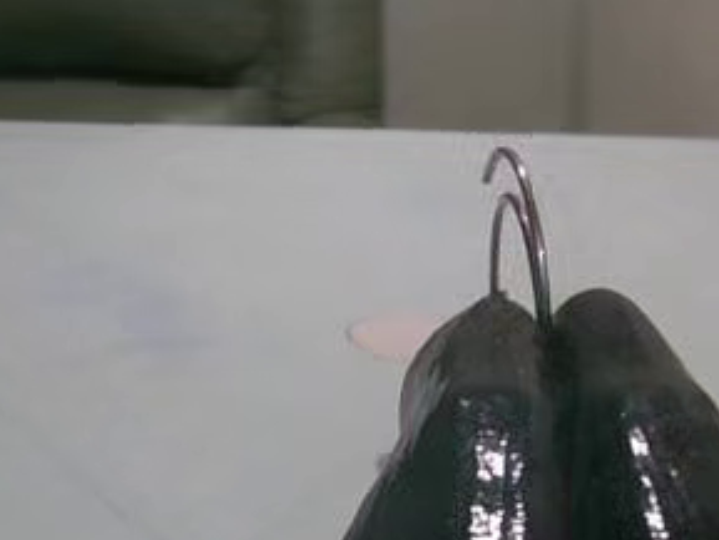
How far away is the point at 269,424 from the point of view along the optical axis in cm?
38.0

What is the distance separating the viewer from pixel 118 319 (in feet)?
1.54

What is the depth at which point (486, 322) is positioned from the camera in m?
0.09

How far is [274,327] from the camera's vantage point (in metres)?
0.46

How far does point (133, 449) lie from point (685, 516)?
0.32 meters

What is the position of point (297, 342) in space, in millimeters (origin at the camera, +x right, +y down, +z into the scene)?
(-27, 32, 450)

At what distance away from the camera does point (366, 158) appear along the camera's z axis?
2.836 ft

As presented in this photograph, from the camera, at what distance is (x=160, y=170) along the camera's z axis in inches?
33.37

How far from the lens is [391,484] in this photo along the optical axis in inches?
2.73

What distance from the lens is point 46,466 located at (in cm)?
35.2

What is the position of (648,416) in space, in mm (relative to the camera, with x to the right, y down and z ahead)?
(20, 10, 70)

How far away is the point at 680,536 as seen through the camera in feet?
0.20

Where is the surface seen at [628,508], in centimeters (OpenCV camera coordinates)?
(1.7, 1.5, 6.5)

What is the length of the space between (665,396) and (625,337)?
0.01 metres

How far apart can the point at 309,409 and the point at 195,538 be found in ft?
0.29
